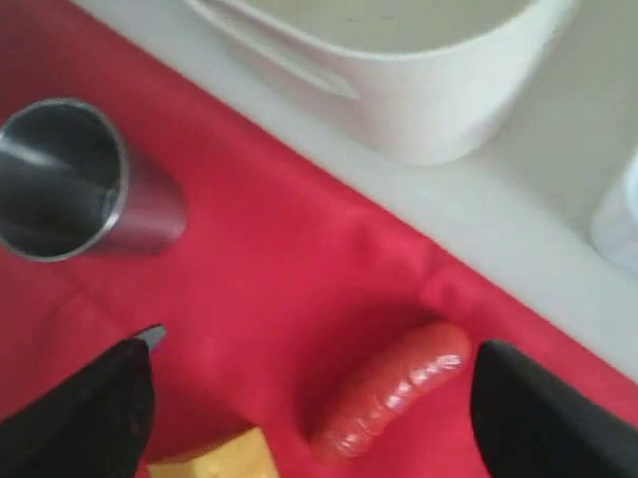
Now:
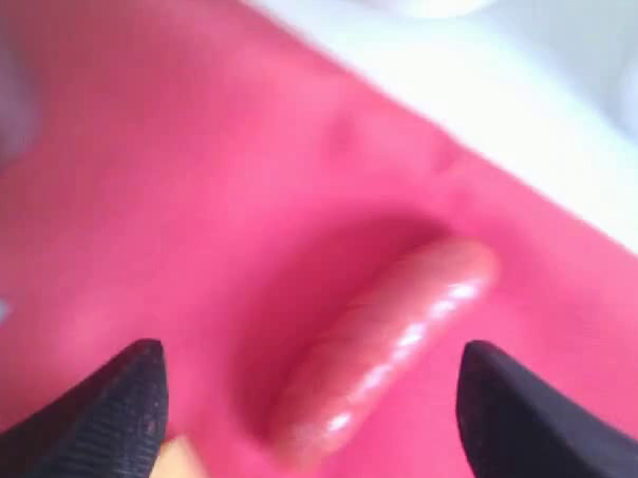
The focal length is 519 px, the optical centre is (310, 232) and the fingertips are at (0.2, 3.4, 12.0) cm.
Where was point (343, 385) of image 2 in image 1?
[357, 413]
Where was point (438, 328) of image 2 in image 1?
[423, 385]
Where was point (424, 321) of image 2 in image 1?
[411, 378]
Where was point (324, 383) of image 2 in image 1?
[346, 409]
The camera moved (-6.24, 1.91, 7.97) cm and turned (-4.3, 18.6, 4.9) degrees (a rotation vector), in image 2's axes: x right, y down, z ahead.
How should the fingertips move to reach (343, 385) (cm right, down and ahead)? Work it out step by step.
Match in image 1: (357, 413)
Lens distortion: small
Corrected for the turn = (357, 413) rotated by (4.3, -18.6, -4.9) degrees = (201, 376)
Disparity in x = 201 - 343 = -142 px
Pixels from centre = 201 - 310 = -109 px
Depth = (focal length * move right - pixels from centre * move ahead) / disparity = (519 * (-6.24) - (-109) * 7.97) / (-142) = (-3238.56 - (-868.73)) / (-142) = -2369.83 / (-142) = 16.7 cm
Right of the camera = (x - centre x) * depth / focal length = (343 - 310) * 16.7 / 519 = 1.1 cm
Down from the camera = (y - centre y) * depth / focal length = (385 - 232) * 16.7 / 519 = 4.9 cm
Offset = (right, down, depth) - fingertips = (1.1, 4.9, 16.7) - (0.2, 3.4, 12.0) = (0.9, 1.5, 4.7) cm
Between the fingers? no
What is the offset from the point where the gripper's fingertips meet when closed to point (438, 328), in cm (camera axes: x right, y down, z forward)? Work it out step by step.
Match in image 1: (423, 385)
Lens distortion: small
Corrected for the turn = (423, 385) rotated by (4.3, -18.6, -4.9) degrees = (263, 338)
Disparity in x = 263 - 438 = -175 px
Pixels from centre = 263 - 310 = -47 px
Depth = (focal length * move right - pixels from centre * move ahead) / disparity = (519 * (-6.24) - (-47) * 7.97) / (-175) = (-3238.56 - (-374.59)) / (-175) = -2863.97 / (-175) = 16.4 cm
Right of the camera = (x - centre x) * depth / focal length = (438 - 310) * 16.4 / 519 = 4.0 cm
Down from the camera = (y - centre y) * depth / focal length = (328 - 232) * 16.4 / 519 = 3.0 cm
Offset = (right, down, depth) - fingertips = (4.0, 3.0, 16.4) - (0.2, 3.4, 12.0) = (3.8, -0.4, 4.4) cm
Between the fingers? no
